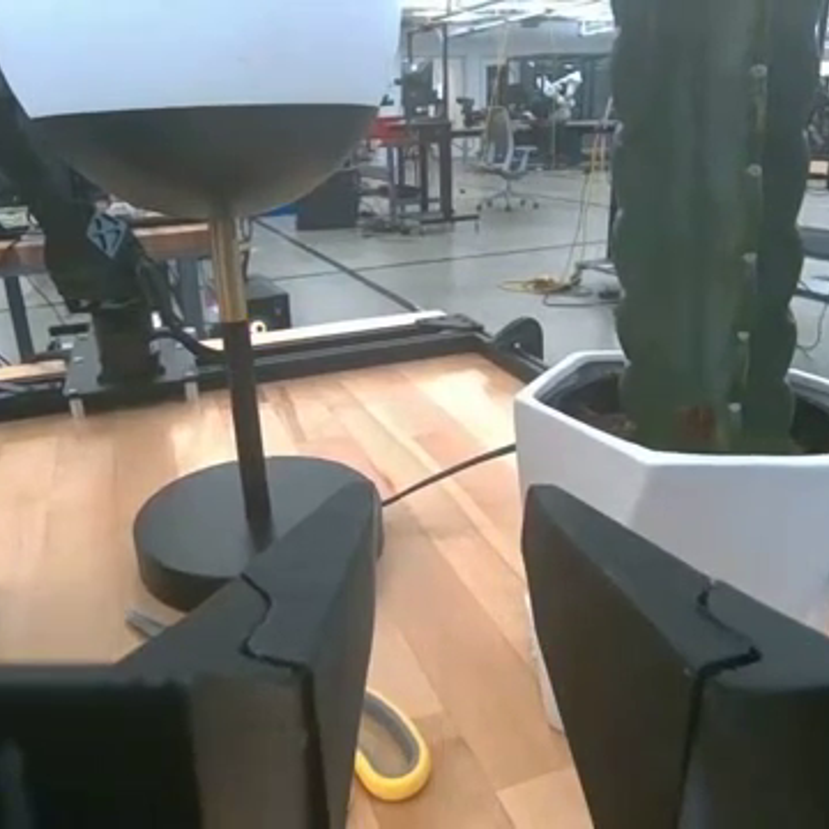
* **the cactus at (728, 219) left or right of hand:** right
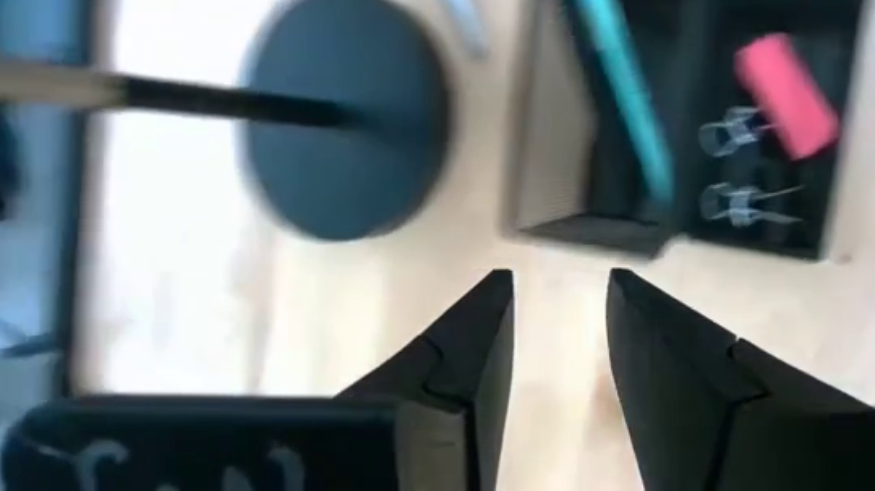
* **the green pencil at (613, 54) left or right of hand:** right
